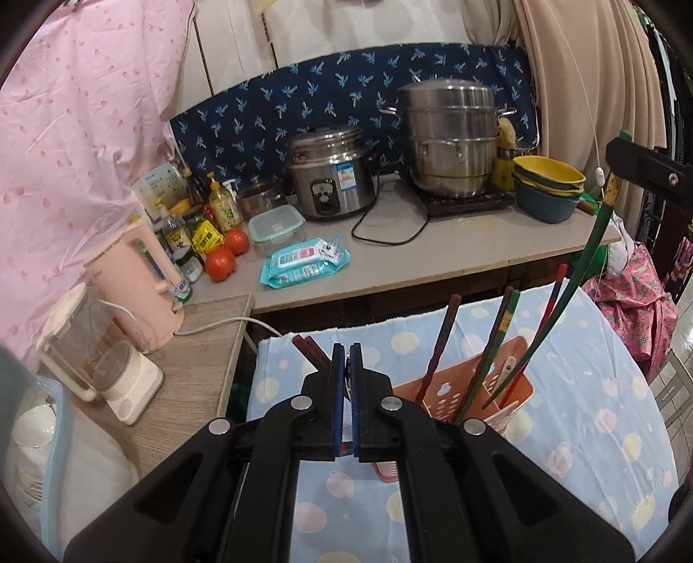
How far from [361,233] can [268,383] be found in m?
0.443

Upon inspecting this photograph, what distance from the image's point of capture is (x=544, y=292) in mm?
443

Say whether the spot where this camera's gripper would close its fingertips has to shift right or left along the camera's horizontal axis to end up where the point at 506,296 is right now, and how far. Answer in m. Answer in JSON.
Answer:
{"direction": "right", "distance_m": 0.146}

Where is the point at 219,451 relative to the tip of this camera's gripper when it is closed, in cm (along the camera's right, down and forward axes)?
(-3.3, 1.0, -7.7)

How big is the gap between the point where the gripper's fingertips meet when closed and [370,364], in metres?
0.291

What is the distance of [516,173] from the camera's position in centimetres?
60.0

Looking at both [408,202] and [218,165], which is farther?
[218,165]

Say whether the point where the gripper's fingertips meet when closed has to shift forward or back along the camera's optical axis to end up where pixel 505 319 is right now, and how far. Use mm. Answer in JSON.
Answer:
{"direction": "forward", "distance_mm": 79}

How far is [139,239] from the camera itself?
37.9 centimetres

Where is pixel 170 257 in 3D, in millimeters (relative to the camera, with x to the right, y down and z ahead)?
(-452, -60, 574)

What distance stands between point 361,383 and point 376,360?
1.086 ft

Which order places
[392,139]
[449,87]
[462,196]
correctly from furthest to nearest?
[392,139]
[462,196]
[449,87]

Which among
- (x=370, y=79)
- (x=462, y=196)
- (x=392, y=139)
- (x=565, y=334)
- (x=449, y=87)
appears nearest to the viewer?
(x=565, y=334)

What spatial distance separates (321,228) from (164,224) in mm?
491

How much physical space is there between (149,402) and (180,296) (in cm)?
30.6

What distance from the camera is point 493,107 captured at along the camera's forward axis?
0.496 m

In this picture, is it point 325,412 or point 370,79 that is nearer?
point 325,412

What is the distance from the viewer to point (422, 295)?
1.854ft

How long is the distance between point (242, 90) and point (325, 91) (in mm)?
297

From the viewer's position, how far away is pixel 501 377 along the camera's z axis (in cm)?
25.9

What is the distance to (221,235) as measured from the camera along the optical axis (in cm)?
75.7

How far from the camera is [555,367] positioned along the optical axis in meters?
0.316

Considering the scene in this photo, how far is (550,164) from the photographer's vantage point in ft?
1.964

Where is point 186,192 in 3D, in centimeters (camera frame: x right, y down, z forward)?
(-63.9, -34.9, 87.7)

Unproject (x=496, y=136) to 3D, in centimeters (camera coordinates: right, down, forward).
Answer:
(39.8, -38.5, 55.4)

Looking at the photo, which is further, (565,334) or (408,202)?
(408,202)

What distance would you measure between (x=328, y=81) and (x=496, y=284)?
2.774 ft
